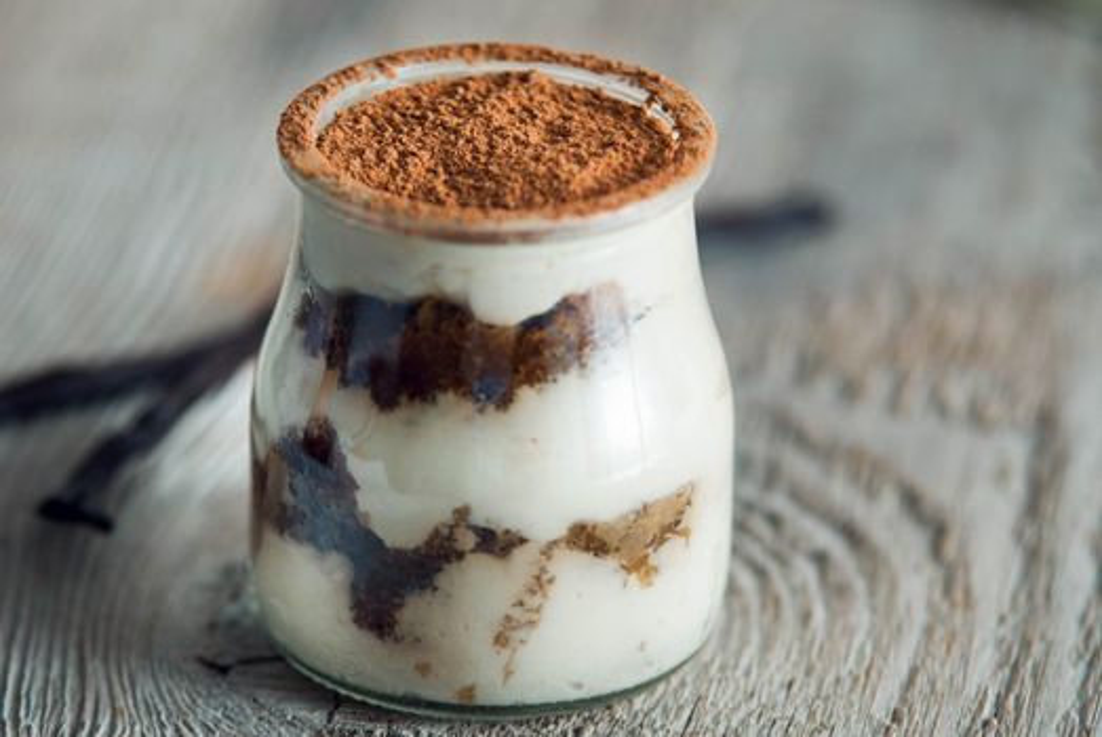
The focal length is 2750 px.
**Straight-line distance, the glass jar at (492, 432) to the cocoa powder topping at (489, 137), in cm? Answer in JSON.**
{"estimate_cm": 4.5}

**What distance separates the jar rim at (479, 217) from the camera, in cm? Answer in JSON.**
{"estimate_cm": 37.2}

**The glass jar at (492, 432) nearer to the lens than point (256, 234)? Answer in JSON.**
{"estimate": true}

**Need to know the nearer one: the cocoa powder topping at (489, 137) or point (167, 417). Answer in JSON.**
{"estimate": "cocoa powder topping at (489, 137)"}

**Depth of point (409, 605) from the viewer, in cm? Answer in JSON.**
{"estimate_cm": 39.1}

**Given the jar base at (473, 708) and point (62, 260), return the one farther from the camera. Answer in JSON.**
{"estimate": "point (62, 260)"}

